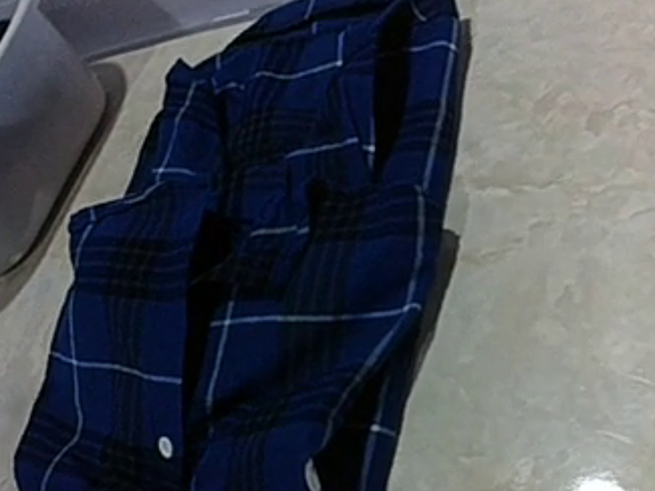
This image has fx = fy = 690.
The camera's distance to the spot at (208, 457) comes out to 33.6 cm.
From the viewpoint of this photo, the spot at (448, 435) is 32.8 cm away.
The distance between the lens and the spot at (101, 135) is 62.7 cm.
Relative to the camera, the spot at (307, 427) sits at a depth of 30.6 cm.
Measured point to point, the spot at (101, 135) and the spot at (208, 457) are 39.2 cm apart.
